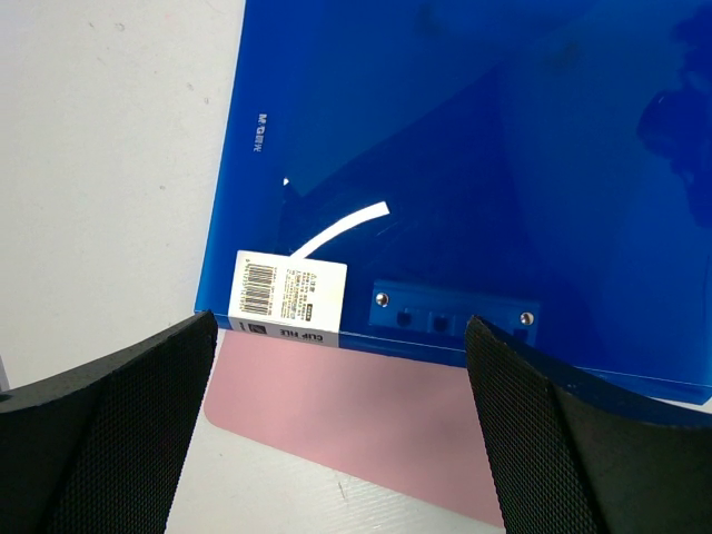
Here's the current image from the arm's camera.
How far off is point (317, 197) from the pink sheet at (356, 401)? Measure in cm. Answer in JSON. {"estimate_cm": 13.1}
How far off is point (650, 164) from point (114, 175)? Measure in cm. Answer in JSON. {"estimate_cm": 34.2}
How far off is point (620, 501) from point (68, 335)? Measure in cm. Answer in JSON. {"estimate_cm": 33.4}
How far off is point (590, 325) from point (181, 97)? Measure in cm. Answer in JSON. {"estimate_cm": 29.8}
Verify: point (68, 335) has smaller depth from the camera than point (590, 325). Answer in JSON. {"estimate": false}
Find the depth of the pink sheet at (356, 401). Measure in cm. Answer in JSON. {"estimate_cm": 27.8}
How far away does point (181, 97) sit from the point where this was shot? Measure in cm. Answer in JSON. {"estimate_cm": 29.0}
Tell me the distance from the viewpoint to point (317, 197). Measure in cm. Answer in JSON. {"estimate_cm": 27.3}
